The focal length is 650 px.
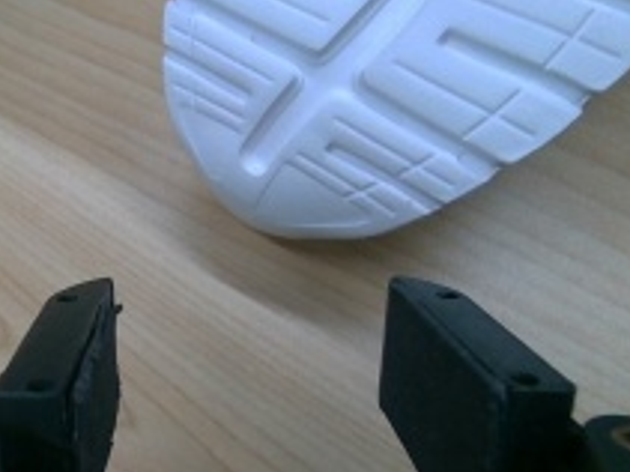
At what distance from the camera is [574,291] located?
0.182m

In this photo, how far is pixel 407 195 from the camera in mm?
144

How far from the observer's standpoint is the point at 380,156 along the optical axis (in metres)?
0.143

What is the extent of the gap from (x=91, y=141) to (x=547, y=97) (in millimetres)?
117

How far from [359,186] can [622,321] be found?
3.26 inches

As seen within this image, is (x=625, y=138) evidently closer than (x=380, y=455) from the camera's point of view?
No

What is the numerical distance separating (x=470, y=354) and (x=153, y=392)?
0.318 ft

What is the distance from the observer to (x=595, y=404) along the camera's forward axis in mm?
170

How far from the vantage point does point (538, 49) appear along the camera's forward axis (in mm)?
136

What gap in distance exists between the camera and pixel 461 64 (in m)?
0.138

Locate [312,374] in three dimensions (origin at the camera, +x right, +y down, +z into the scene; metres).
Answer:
(-0.001, 0.035, 0.163)

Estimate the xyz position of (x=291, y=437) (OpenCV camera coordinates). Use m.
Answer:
(-0.006, 0.049, 0.156)

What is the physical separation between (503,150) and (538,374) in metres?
0.069

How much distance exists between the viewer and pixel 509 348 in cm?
8.4

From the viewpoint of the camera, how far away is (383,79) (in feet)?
0.460

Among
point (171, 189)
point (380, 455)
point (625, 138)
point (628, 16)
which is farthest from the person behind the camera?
point (625, 138)

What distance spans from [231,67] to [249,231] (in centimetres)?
4.8

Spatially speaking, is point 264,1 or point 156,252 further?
point 156,252

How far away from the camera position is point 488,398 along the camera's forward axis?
3.02 inches

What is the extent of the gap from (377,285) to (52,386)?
0.116m

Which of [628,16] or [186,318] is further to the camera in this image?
[186,318]

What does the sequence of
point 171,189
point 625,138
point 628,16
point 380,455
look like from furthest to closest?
point 625,138
point 171,189
point 380,455
point 628,16

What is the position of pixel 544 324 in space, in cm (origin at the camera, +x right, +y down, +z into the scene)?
(5.7, 2.3, 17.7)
